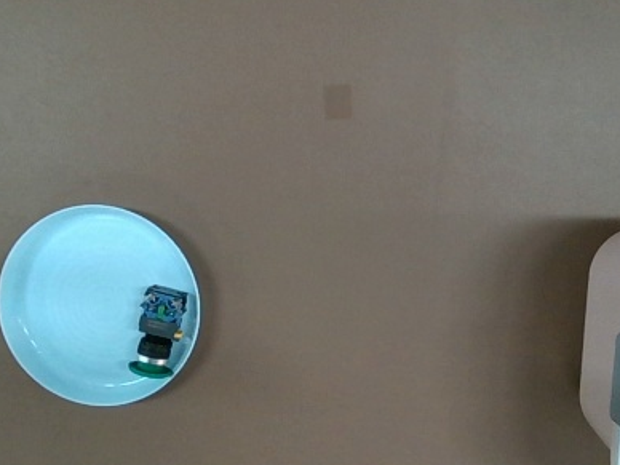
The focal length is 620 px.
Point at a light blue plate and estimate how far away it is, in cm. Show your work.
Location: (75, 275)
Edge pixels: (29, 375), (167, 237)
Size in pixels = √((167 - 29)² + (375 - 237)²) = 195 px
True size ≈ 18.1 cm
Distance from the camera = focal length × true size / size in pixels = 620 × 18.1 / 195 = 57.5 cm
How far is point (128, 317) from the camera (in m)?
0.572
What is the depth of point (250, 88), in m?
0.542
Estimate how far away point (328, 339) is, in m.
0.570
